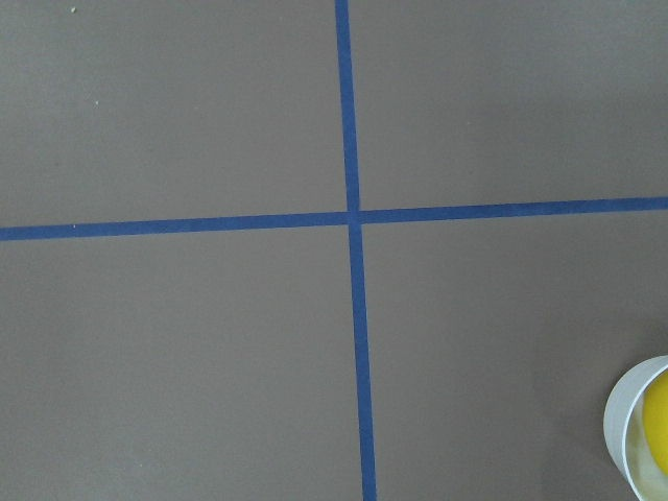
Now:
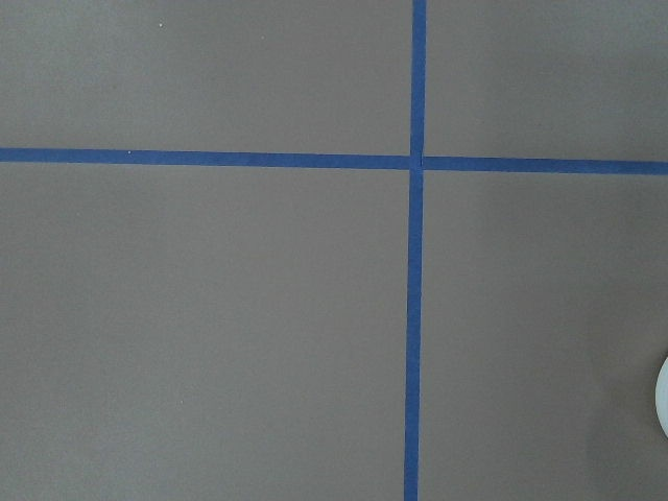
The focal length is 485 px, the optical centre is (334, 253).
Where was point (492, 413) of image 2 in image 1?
[445, 457]
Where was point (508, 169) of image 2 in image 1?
[443, 217]
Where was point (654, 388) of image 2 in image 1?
[603, 419]
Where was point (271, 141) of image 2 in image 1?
[212, 206]
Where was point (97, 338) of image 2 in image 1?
[54, 412]
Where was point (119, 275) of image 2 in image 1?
[71, 348]
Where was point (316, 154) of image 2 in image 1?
[256, 216]
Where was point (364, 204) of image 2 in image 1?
[307, 261]
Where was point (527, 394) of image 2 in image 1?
[479, 435]
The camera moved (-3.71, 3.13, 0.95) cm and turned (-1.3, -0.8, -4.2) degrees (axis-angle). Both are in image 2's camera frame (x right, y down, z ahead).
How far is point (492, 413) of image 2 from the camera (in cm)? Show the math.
Same point in image 1: (445, 457)
Lens distortion: small
Without the rotation = (445, 457) rotated by (1.3, 0.8, 4.2) degrees = (436, 453)
Shift in x = 436 − 492 = -56 px
Pixels from centre = 436 − 334 = 102 px
Depth = (focal length × move right − pixels from centre × move ahead) / shift = (485 × (-3.71) − 102 × 0.95) / (-56) = (-1799.35 − 96.9) / (-56) = -1896.25 / (-56) = 33.9 cm
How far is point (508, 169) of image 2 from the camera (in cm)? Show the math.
Same point in image 1: (443, 217)
Lens distortion: small
Without the rotation = (443, 217) rotated by (1.3, 0.8, 4.2) degrees = (453, 214)
Shift in x = 453 − 508 = -55 px
Pixels from centre = 453 − 334 = 119 px
Depth = (focal length × move right − pixels from centre × move ahead) / shift = (485 × (-3.71) − 119 × 0.95) / (-55) = (-1799.35 − 113.05) / (-55) = -1912.4 / (-55) = 34.8 cm
